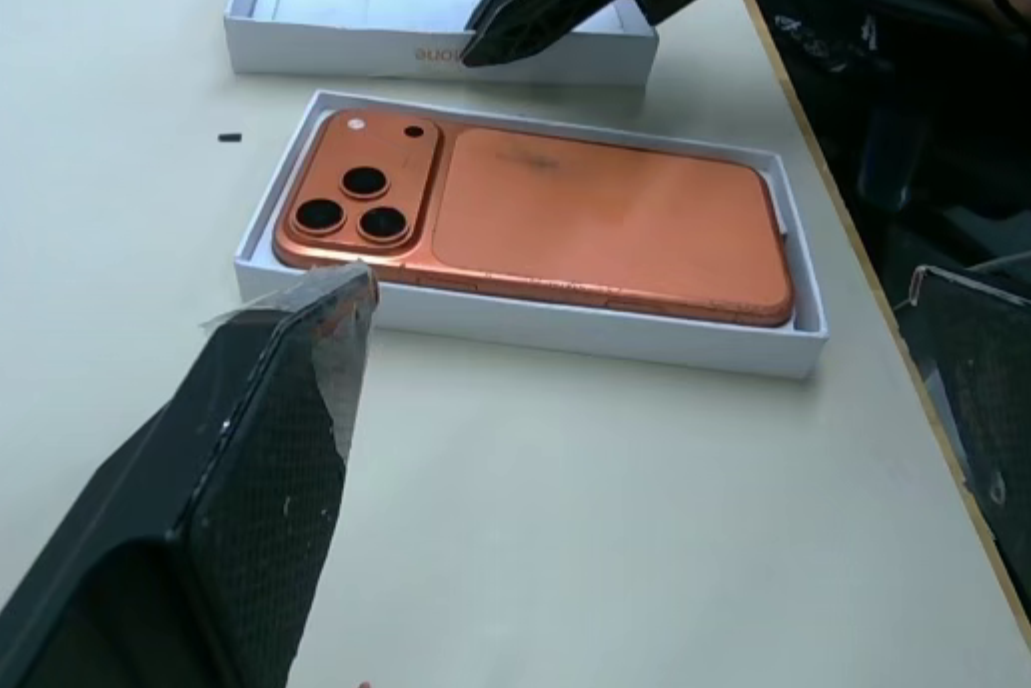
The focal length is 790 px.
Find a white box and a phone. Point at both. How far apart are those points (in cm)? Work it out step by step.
White box: pixel (788, 351), depth ≈ 23.4 cm
Phone: pixel (442, 203), depth ≈ 25.7 cm
Offset across the image ≈ 11.5 cm
Depth offset = 25.7 − 23.4 = 2.3 cm
Total distance = √(offset across the image² + depth offset²) = √(11.5² + 2.3²) = 11.7 cm
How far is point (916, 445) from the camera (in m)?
0.230
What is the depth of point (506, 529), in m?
0.194
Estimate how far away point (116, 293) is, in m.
0.228
